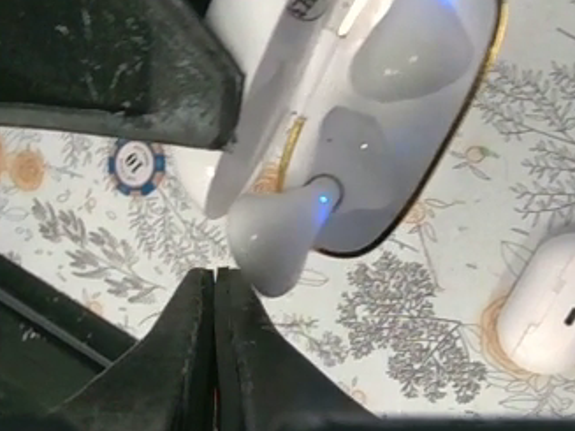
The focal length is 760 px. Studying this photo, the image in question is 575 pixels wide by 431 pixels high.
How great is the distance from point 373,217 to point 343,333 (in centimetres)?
29.3

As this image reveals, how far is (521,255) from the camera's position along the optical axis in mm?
375

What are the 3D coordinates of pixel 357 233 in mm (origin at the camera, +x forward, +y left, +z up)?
(125, -11, -3)

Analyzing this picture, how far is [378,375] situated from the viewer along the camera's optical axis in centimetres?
40.5

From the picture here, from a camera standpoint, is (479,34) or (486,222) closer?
(479,34)

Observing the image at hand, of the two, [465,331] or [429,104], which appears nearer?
[429,104]

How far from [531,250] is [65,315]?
0.286m

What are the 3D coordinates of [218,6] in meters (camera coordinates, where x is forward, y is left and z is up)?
(0.109, 0.010, 0.030)

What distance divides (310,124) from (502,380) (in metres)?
0.291

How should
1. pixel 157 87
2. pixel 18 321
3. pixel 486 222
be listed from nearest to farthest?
pixel 157 87 < pixel 486 222 < pixel 18 321

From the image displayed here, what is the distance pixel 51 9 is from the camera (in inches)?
4.30

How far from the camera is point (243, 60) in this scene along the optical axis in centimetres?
10.8

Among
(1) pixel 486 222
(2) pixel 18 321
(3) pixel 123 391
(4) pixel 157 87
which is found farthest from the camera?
(2) pixel 18 321

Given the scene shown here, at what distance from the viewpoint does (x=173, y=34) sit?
10.5cm

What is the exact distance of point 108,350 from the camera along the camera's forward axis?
47.3cm

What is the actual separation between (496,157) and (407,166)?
26.7 centimetres

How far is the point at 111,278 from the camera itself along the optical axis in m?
0.467

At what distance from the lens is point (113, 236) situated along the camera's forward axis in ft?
1.528

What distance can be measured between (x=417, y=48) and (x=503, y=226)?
27.7 centimetres

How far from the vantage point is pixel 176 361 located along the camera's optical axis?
0.096 metres

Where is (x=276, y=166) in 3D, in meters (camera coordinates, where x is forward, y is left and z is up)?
(0.128, 0.002, 0.008)

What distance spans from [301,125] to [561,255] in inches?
9.99

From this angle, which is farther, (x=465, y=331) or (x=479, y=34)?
(x=465, y=331)
